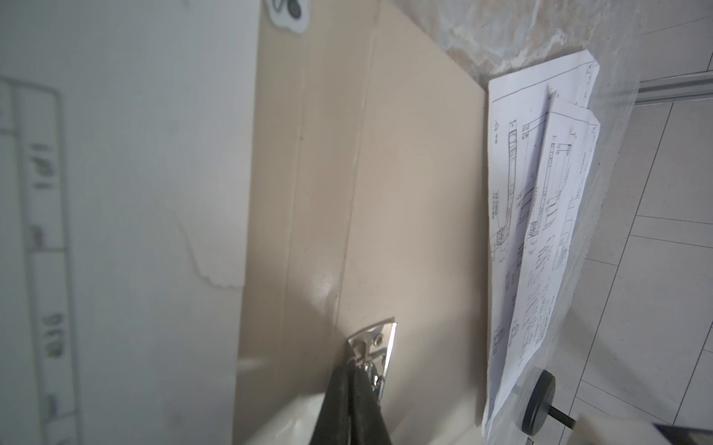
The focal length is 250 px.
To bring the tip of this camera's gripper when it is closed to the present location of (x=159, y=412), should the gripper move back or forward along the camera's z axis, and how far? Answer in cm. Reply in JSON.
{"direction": "back", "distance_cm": 3.4}

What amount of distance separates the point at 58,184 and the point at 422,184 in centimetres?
10.2

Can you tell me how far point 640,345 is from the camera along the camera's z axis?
0.473 metres

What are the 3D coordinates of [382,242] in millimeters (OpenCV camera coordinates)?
(14, 3, 96)

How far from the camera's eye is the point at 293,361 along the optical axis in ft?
0.271

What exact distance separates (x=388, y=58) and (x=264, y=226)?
64mm

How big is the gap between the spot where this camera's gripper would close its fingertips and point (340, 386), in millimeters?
16

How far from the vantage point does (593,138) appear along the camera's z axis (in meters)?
0.285

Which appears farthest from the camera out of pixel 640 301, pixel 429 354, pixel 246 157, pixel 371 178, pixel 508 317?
pixel 640 301

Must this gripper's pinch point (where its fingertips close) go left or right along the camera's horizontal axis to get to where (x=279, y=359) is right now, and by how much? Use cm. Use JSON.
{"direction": "left", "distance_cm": 2.0}

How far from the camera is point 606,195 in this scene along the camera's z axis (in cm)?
51.3

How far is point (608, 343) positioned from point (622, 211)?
25.1 cm

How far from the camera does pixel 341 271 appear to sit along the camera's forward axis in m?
0.087

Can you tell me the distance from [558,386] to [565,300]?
0.250 metres

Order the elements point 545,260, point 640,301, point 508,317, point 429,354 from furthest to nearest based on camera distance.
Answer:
point 640,301
point 545,260
point 508,317
point 429,354

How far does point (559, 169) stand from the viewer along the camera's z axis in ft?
0.718

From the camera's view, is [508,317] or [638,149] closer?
[508,317]

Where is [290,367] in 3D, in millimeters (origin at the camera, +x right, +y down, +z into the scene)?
(-18, 41, 82)

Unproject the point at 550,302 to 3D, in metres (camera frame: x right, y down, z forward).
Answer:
(0.282, 0.087, 0.342)

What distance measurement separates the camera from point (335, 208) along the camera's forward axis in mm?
79

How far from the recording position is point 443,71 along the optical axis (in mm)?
98

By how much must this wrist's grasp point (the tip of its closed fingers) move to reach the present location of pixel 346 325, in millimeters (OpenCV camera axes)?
(1, -19, 0)

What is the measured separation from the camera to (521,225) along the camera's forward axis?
0.619 feet

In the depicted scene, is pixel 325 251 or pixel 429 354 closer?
pixel 325 251

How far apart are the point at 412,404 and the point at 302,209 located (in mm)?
135

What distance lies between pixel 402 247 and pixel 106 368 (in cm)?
9.3

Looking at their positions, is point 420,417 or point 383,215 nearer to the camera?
point 383,215
